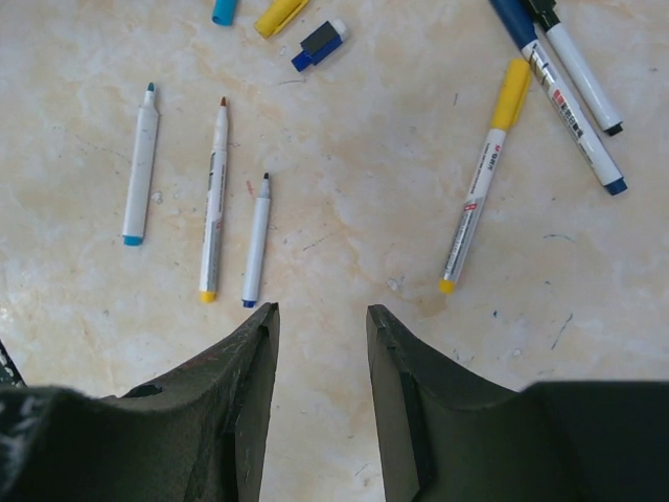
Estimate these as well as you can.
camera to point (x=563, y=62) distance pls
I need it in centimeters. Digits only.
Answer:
23.5
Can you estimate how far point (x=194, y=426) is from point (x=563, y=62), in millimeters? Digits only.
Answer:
271
